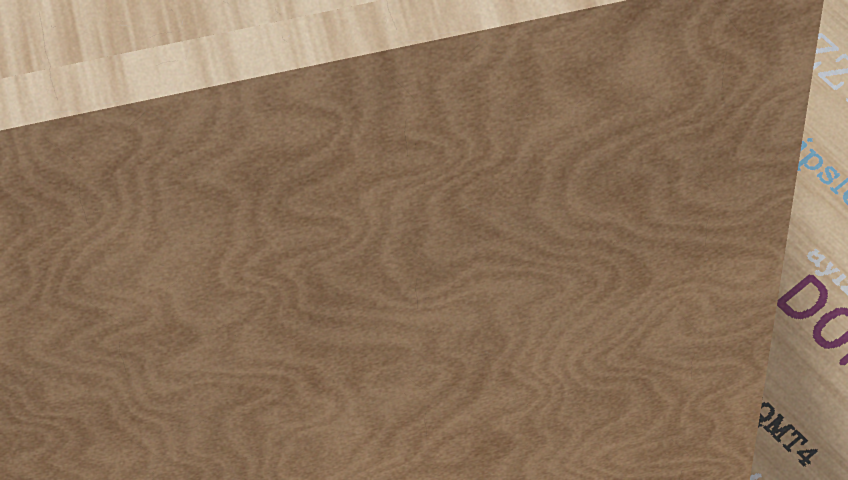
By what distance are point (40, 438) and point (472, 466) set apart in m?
0.108

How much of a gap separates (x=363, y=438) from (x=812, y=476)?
0.540 ft

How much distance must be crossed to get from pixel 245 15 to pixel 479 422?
160 mm

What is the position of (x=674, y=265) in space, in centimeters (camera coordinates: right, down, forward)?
(5.1, 0.5, 61.2)

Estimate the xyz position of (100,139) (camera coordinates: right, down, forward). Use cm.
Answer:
(-5.7, -1.8, 52.2)

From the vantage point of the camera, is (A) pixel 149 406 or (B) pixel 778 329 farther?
(B) pixel 778 329

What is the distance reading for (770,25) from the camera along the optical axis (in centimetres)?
54.0

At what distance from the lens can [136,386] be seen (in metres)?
0.604

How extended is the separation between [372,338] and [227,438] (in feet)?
0.149

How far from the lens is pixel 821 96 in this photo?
32.41 inches

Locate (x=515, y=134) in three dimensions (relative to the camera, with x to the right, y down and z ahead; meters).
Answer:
(0.017, -0.020, 0.553)

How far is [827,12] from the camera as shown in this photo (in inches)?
32.94

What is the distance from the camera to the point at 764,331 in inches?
25.51

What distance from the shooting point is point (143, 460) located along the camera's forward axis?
0.634 metres

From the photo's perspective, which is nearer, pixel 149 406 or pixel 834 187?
pixel 149 406

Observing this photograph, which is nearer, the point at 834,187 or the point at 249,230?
the point at 249,230

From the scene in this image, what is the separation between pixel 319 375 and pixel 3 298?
0.082m

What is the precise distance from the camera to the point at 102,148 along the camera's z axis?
1.722 feet

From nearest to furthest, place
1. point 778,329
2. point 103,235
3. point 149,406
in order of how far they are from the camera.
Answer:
1. point 103,235
2. point 149,406
3. point 778,329

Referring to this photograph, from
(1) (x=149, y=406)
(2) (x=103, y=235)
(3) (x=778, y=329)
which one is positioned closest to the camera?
(2) (x=103, y=235)

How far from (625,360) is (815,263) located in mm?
166

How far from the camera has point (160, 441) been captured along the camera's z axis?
62.8 centimetres

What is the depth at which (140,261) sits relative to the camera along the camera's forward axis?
0.562 meters
